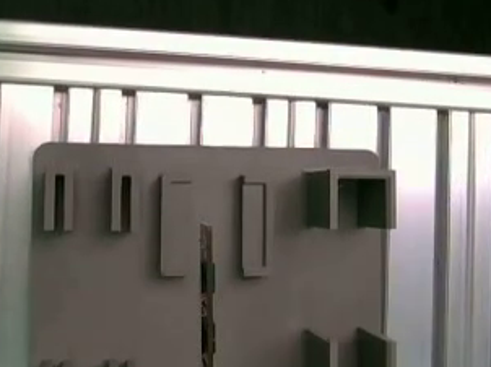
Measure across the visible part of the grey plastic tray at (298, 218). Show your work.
Physical span ~ 20.8 cm
Edge pixels: (31, 316), (382, 325)
Apparent span = sqrt((382 - 31)**2 + (325 - 316)**2) = 351 px
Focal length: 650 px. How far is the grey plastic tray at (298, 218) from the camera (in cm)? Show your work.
Distance = focal length * physical span / apparent span = 650 * 20.8 / 351 = 38.5 cm
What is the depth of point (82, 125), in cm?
37.7
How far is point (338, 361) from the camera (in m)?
0.379
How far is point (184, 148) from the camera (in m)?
0.377
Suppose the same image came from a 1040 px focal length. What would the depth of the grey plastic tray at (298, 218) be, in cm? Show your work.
Distance = focal length * physical span / apparent span = 1040 * 20.8 / 351 = 61.6 cm
